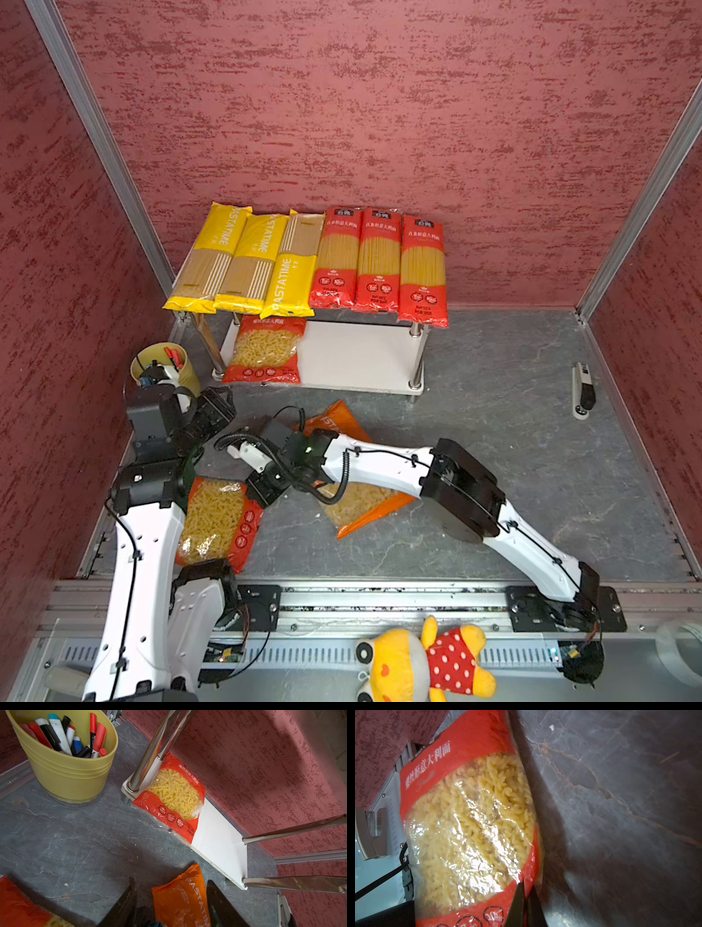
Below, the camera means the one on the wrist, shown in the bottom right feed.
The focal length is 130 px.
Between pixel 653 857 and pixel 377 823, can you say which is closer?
pixel 653 857

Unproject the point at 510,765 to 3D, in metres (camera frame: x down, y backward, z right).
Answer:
(-0.041, -0.105, -0.015)

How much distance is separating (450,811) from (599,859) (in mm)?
122

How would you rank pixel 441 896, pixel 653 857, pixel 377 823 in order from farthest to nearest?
1. pixel 377 823
2. pixel 441 896
3. pixel 653 857

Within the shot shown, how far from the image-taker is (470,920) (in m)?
0.095

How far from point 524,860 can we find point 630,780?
0.090 metres

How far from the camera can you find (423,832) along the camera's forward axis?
0.384 ft

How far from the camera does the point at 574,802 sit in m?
0.107

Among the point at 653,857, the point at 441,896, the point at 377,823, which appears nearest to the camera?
the point at 653,857

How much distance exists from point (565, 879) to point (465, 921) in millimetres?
81

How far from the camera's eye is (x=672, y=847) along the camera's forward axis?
0.082 m

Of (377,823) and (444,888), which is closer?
(444,888)

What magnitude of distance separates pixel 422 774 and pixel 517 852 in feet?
0.396

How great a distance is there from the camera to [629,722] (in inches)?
3.75

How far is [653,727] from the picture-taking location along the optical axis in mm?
89

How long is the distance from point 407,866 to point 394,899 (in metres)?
0.110

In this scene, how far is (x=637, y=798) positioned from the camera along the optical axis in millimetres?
91

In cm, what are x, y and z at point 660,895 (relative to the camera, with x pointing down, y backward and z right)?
(4.3, -8.2, 7.9)

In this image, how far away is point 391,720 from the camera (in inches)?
8.82

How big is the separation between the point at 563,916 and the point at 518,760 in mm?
124

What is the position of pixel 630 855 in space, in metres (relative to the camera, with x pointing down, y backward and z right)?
(0.022, -0.090, 0.067)

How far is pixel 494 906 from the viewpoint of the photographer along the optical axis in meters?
0.090

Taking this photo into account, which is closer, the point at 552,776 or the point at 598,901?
the point at 598,901
